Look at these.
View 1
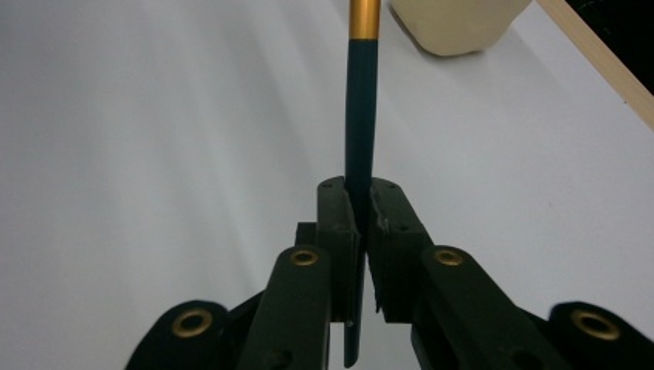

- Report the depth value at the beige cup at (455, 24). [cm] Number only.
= 23.8
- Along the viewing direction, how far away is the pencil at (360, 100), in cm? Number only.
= 7.3
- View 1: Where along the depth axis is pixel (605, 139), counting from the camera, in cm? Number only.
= 27.8
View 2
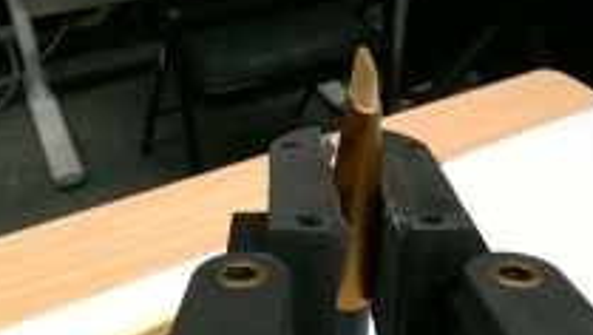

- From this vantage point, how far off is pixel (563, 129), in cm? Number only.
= 54.1
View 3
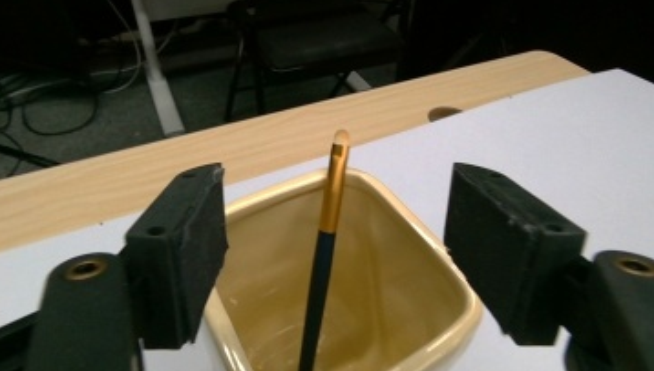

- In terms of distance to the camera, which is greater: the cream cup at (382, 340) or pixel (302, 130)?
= pixel (302, 130)
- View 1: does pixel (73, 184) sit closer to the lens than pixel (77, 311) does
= No
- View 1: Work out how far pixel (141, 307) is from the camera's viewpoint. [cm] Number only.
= 14.4
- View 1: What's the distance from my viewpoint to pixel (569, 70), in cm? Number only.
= 31.5
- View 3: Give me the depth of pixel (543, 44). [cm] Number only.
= 125.1
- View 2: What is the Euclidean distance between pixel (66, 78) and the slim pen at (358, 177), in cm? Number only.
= 188.0
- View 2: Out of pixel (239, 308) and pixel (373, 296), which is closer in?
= pixel (239, 308)
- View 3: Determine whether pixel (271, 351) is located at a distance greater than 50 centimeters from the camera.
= No
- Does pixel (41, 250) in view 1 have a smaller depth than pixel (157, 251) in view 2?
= Yes
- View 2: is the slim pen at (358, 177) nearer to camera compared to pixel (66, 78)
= Yes
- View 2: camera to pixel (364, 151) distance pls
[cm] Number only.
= 9.6
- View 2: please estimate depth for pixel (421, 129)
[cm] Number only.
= 57.4
